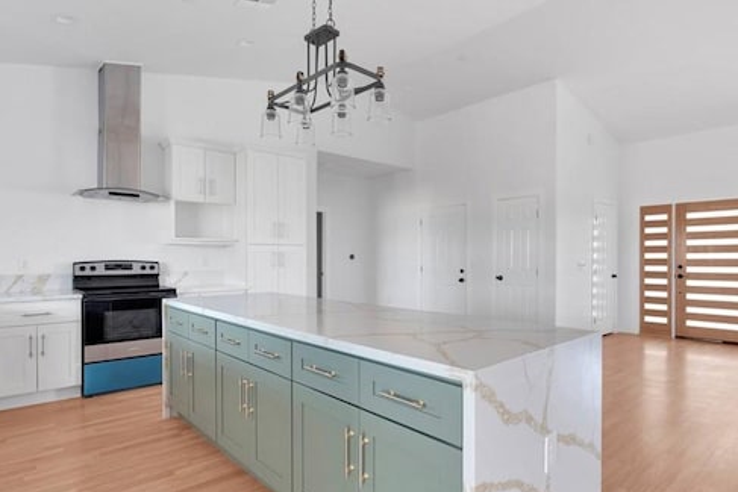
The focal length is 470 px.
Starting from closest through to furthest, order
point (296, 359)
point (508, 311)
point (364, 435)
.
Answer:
point (364, 435), point (296, 359), point (508, 311)

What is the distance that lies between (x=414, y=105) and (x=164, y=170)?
11.9 feet

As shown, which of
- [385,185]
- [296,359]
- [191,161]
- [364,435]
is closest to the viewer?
[364,435]

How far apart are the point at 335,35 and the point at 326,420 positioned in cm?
181

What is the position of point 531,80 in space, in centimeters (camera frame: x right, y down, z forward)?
(200, -203, 580)

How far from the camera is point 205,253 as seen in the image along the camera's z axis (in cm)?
518

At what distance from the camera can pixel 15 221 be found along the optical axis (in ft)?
14.0

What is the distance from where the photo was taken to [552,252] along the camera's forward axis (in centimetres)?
576

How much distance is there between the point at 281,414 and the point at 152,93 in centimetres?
415

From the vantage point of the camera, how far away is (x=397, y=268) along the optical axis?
7.92 m

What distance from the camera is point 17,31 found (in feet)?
12.2

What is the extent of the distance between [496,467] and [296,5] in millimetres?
3534

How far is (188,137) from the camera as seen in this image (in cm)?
514

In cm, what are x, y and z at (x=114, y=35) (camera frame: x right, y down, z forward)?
(-212, -175, 398)

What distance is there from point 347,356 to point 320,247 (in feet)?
19.9

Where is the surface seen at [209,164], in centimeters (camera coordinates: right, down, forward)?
(-169, -86, 502)

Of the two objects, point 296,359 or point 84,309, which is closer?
point 296,359

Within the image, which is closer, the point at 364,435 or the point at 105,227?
the point at 364,435

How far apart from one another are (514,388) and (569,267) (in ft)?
16.7

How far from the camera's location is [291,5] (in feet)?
12.0

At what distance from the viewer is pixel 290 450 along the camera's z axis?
201 centimetres

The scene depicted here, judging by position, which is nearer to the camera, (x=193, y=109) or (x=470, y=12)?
(x=470, y=12)

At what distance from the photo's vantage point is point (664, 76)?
5310 millimetres
